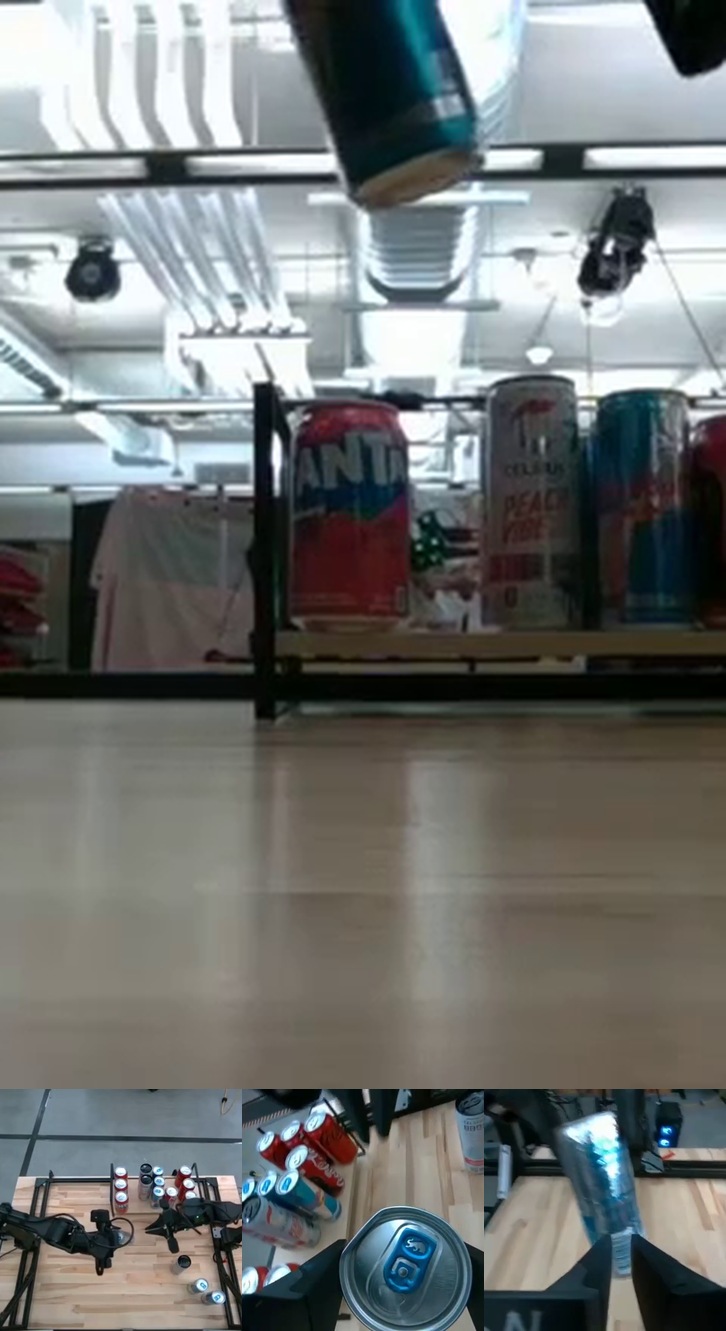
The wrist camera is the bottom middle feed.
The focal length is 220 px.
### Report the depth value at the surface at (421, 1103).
54cm

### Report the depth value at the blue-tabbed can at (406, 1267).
8cm

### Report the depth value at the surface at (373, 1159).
56cm

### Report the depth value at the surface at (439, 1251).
8cm

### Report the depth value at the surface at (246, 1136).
296cm

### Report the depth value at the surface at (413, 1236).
8cm

